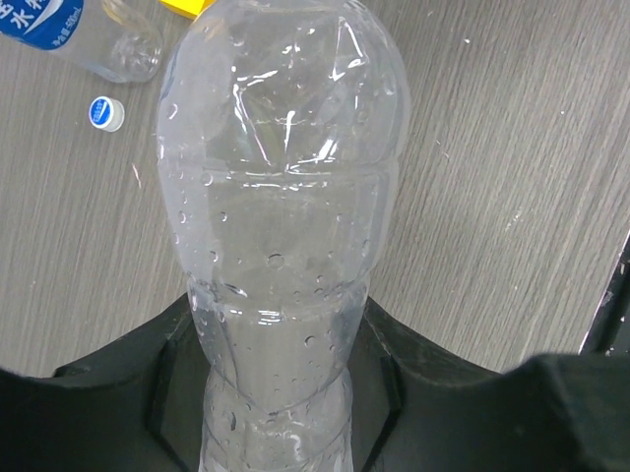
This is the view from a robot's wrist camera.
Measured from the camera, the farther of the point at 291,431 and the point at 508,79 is the point at 508,79.
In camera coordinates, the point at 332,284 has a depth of 11.0 centimeters.
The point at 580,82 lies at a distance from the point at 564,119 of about 2.4 centimeters.
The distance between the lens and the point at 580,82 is 27.6 centimeters.
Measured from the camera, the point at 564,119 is 27.9 centimeters away.
